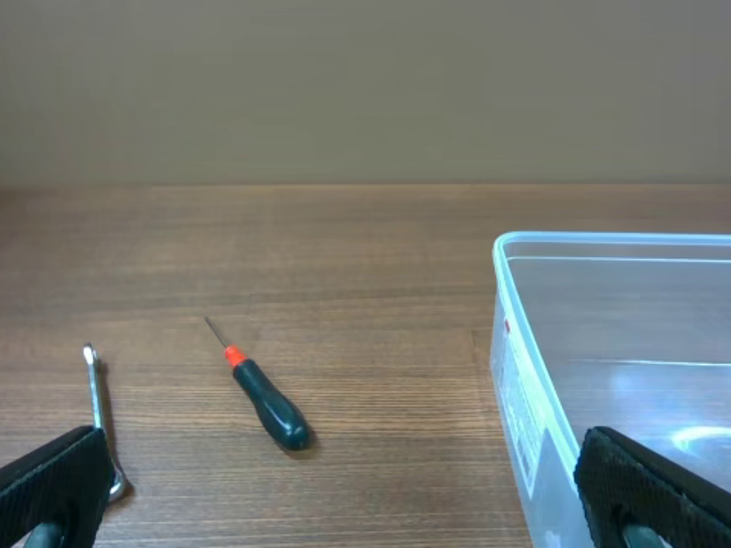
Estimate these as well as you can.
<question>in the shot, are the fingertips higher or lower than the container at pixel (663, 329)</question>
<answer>lower</answer>
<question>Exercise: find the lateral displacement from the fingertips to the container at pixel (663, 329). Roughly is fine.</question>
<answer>right by 212 millimetres</answer>
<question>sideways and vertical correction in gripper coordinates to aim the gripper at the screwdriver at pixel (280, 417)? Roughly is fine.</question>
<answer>left by 40 millimetres and down by 134 millimetres</answer>
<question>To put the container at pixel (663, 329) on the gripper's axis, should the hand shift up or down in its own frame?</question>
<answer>down</answer>
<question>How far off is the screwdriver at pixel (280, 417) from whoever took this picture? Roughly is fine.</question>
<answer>296 millimetres</answer>
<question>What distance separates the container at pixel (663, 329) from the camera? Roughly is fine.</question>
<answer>330 millimetres</answer>
